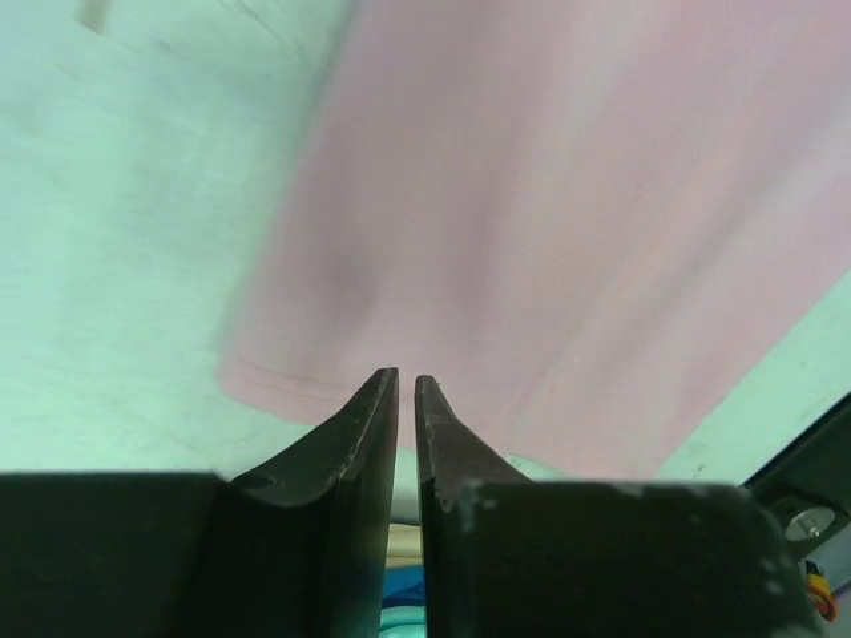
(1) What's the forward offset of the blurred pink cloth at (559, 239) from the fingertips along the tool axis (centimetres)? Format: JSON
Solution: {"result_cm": 6.1}
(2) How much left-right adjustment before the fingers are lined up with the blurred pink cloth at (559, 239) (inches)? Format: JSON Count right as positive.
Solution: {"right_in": 2.1}
